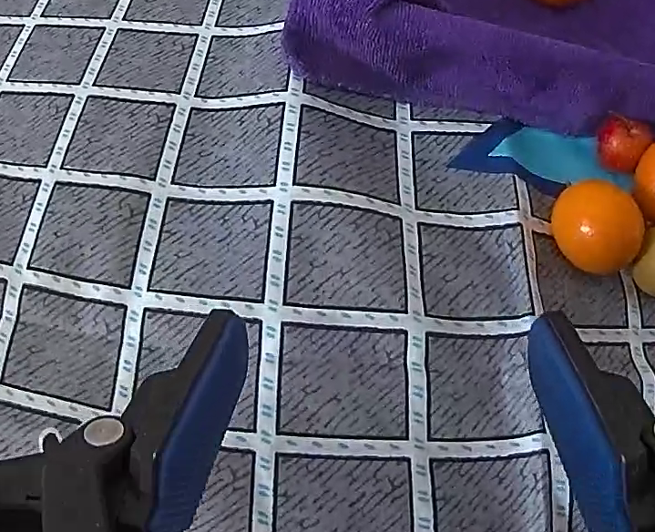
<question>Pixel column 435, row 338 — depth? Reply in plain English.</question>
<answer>Relative to the camera, pixel column 435, row 338 sits at a depth of 16.7 centimeters.</answer>
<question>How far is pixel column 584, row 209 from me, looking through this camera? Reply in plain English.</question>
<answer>From the lens, pixel column 584, row 209 is about 16.9 centimeters away.</answer>
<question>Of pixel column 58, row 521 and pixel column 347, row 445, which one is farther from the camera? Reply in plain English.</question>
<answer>When pixel column 347, row 445 and pixel column 58, row 521 are compared by camera distance, the farther is pixel column 347, row 445.</answer>
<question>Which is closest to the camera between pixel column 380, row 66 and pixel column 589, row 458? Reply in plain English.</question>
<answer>When pixel column 380, row 66 and pixel column 589, row 458 are compared by distance to the camera, the closer is pixel column 589, row 458.</answer>
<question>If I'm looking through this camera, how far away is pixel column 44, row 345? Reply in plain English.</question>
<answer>Seen from the camera, pixel column 44, row 345 lies at a depth of 15.7 centimeters.</answer>
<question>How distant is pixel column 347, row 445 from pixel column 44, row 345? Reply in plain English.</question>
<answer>Pixel column 44, row 345 and pixel column 347, row 445 sit about 9.6 centimeters from each other.</answer>
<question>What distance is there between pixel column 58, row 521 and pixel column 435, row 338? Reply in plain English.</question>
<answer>Going straight from pixel column 58, row 521 to pixel column 435, row 338 covers 12.7 centimeters.</answer>
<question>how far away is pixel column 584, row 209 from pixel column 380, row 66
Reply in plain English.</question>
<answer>distance from pixel column 380, row 66 to pixel column 584, row 209 is roughly 9.0 centimeters</answer>
